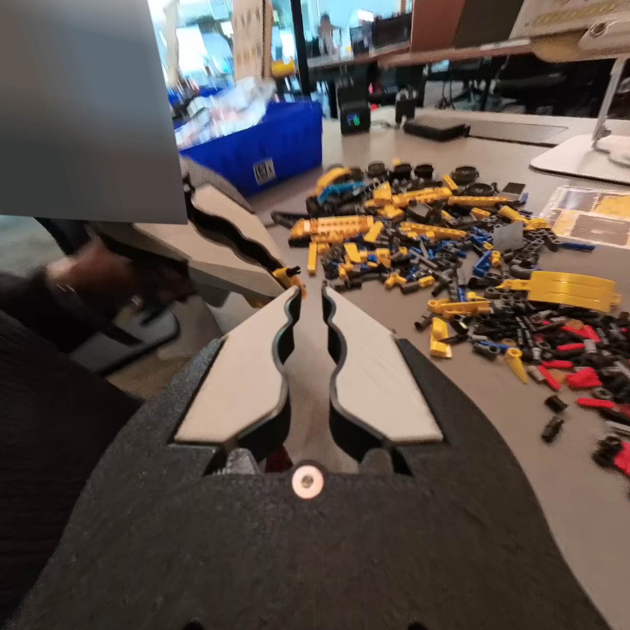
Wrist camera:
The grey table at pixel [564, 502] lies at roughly 12.9 centimeters from the camera.
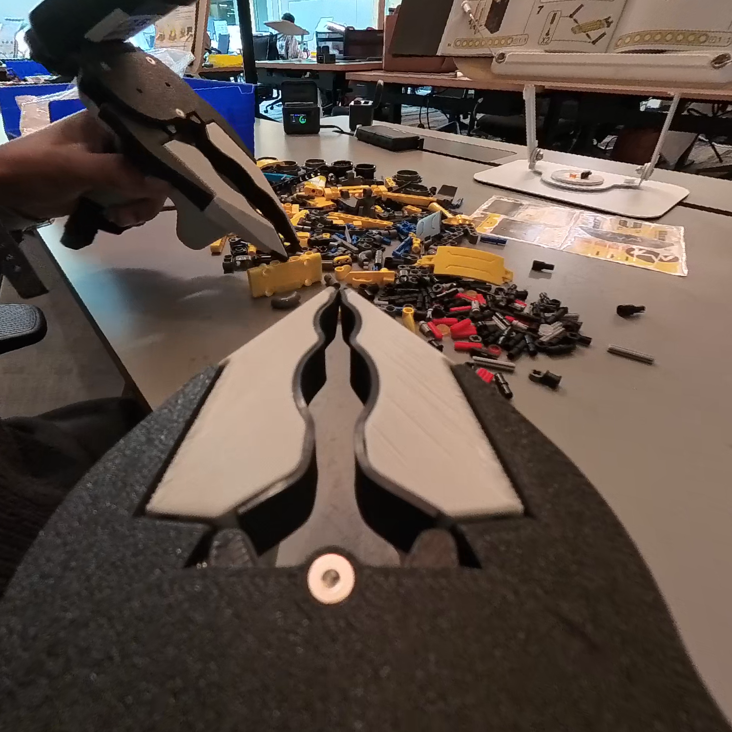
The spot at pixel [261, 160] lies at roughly 50.7 centimeters from the camera.
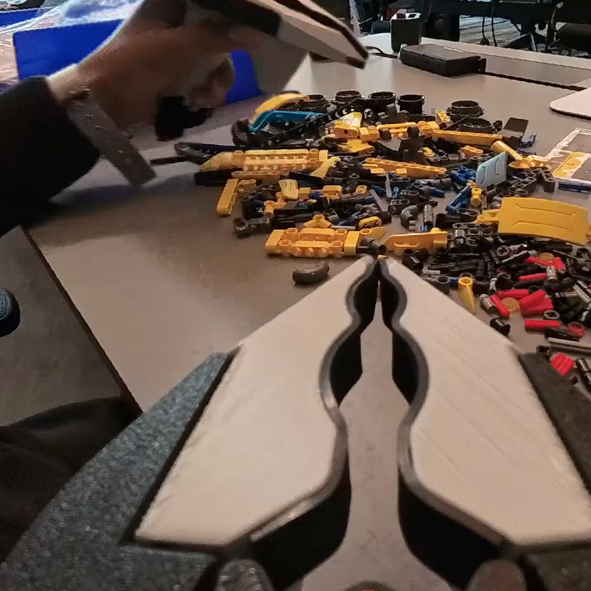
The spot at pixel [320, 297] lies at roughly 11.4 centimeters from the camera.
